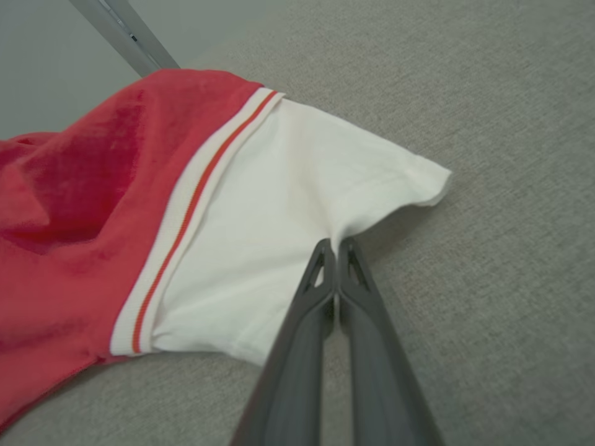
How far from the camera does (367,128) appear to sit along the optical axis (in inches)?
5.91

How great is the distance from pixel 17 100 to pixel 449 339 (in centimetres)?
78.3

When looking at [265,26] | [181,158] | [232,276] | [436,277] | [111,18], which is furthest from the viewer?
[111,18]

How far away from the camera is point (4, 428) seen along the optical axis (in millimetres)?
148

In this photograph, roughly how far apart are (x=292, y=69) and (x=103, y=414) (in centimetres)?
21.8

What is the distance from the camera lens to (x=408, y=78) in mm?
159

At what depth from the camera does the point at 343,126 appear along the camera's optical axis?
140 millimetres

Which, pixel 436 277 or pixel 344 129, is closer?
pixel 436 277

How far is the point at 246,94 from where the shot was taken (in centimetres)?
17.8

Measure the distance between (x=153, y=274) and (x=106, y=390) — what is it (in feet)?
0.177

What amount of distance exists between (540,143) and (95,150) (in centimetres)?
20.5

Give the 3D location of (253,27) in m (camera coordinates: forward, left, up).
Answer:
(0.296, 0.042, 0.189)

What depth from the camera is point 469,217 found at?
10.9 centimetres

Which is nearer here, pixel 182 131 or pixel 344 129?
pixel 344 129

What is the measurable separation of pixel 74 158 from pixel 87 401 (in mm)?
116

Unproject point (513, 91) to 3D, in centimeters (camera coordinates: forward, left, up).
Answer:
(12.8, -9.8, 6.0)

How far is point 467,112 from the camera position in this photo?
0.132m

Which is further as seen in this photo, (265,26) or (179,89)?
(265,26)

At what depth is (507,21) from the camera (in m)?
0.154

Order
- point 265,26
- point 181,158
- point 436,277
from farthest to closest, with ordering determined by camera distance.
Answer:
point 265,26 > point 181,158 > point 436,277

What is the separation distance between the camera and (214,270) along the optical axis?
0.133 metres

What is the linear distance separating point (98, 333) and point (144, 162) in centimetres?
8.5

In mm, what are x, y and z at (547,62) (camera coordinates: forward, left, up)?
(129, -117, 76)
